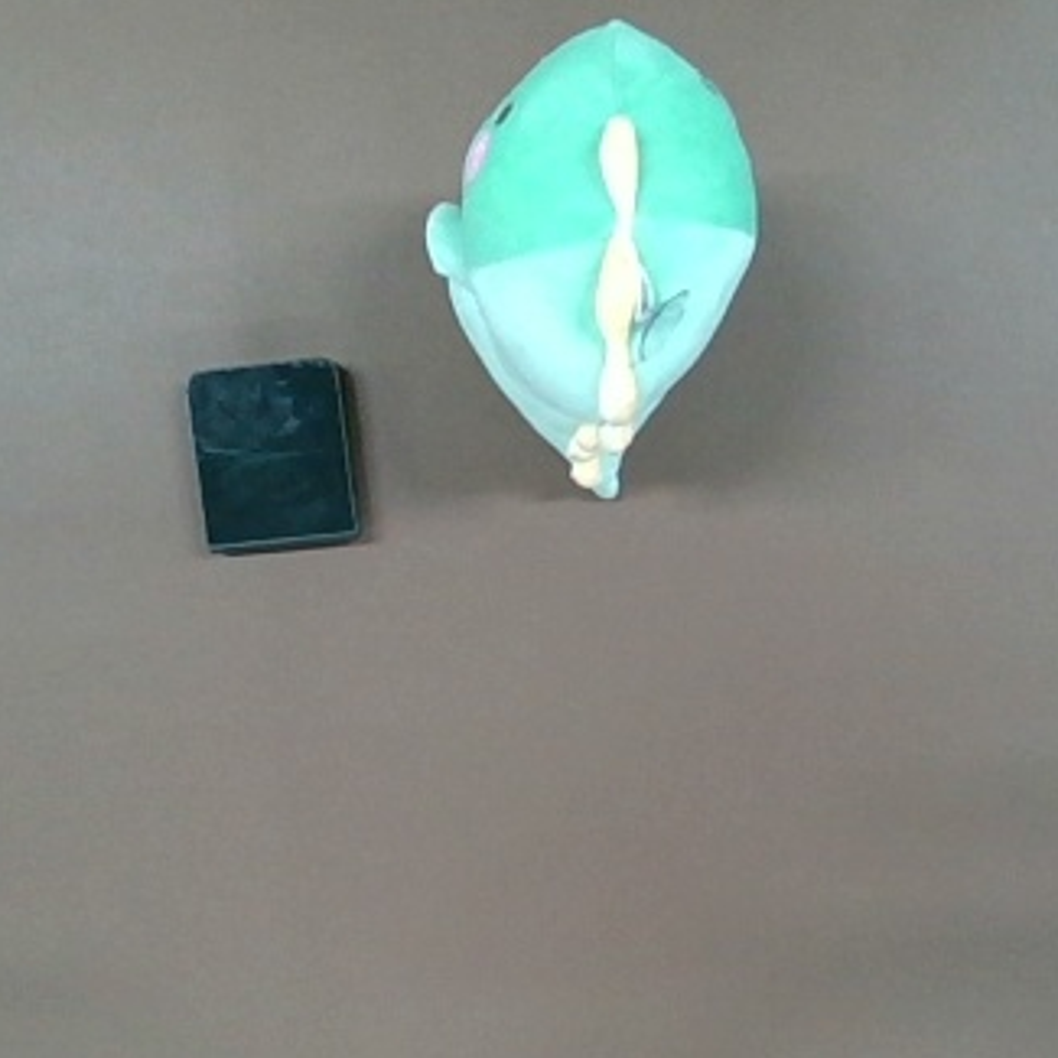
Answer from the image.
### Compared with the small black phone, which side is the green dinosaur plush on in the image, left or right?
right

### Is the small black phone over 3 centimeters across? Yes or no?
yes

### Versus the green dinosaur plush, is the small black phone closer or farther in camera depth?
farther

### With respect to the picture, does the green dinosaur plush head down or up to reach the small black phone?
down

